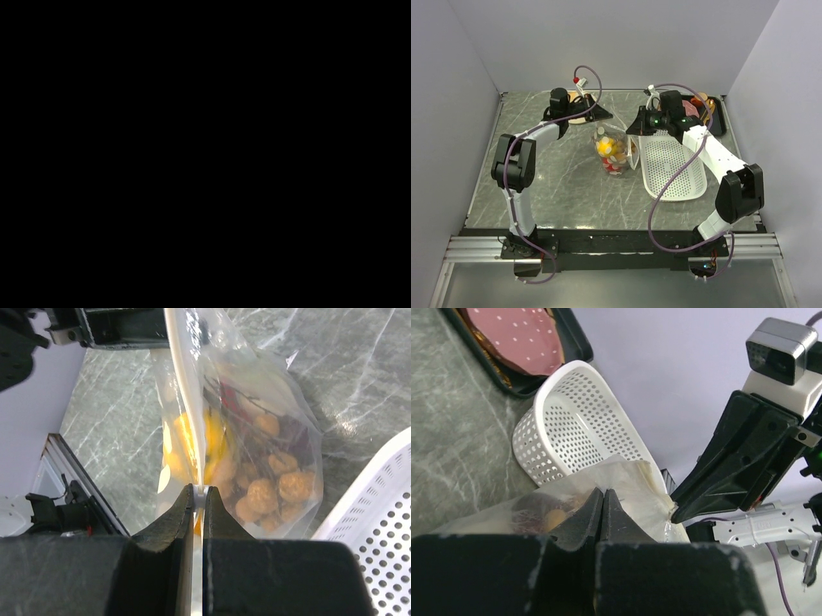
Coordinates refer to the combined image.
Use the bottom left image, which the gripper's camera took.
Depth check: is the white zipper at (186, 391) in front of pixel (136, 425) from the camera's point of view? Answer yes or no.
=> Yes.
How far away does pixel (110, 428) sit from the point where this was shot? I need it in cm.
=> 56.0 centimetres.
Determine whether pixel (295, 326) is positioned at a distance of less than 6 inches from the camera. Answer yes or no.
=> No.
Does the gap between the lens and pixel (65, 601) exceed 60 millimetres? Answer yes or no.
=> No.
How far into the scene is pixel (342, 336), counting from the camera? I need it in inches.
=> Roughly 11.5 inches.
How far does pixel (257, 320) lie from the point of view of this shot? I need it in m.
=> 0.357 metres.
